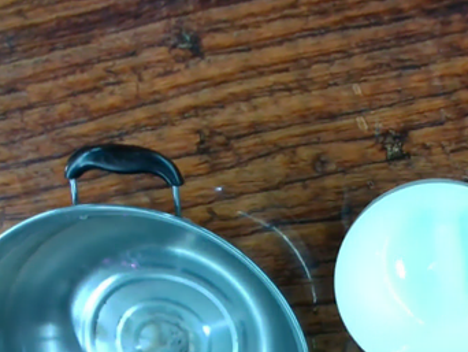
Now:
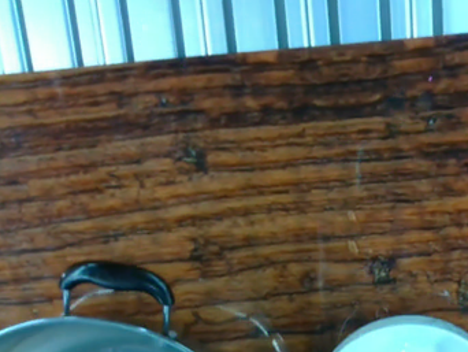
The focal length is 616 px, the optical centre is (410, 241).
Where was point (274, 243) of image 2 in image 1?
[280, 127]
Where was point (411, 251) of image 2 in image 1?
[422, 121]
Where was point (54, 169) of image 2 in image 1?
[50, 71]
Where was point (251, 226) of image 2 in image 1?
[254, 111]
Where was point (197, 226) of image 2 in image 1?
[201, 117]
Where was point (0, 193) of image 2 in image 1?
[0, 103]
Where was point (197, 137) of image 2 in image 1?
[190, 20]
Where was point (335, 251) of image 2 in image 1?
[344, 129]
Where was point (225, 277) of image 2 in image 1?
[234, 168]
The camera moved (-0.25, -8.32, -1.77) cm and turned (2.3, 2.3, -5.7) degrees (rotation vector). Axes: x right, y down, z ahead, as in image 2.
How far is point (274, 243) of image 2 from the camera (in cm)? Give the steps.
In image 1: (280, 127)
Lens distortion: small
With the camera's turn undone = (280, 127) rotated by (-2.3, -2.3, 5.7) degrees = (266, 138)
Shift in y = 138 - 243 = -105 px
Pixels from centre = 138 - 241 = -103 px
Depth = (focal length × move down - pixels from centre × move ahead) / shift = (616 × (-8.32) - (-103) × (-1.77)) / (-105) = (-5125.12 - 182.31) / (-105) = -5307.43 / (-105) = 50.5 cm
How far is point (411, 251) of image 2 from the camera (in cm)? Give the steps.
In image 1: (422, 121)
Lens distortion: small
With the camera's turn undone = (422, 121) rotated by (-2.3, -2.3, 5.7) degrees = (408, 147)
Shift in y = 147 - 251 = -104 px
Pixels from centre = 147 - 241 = -94 px
Depth = (focal length × move down - pixels from centre × move ahead) / shift = (616 × (-8.32) - (-94) × (-1.77)) / (-104) = (-5125.12 - 166.38) / (-104) = -5291.5 / (-104) = 50.9 cm
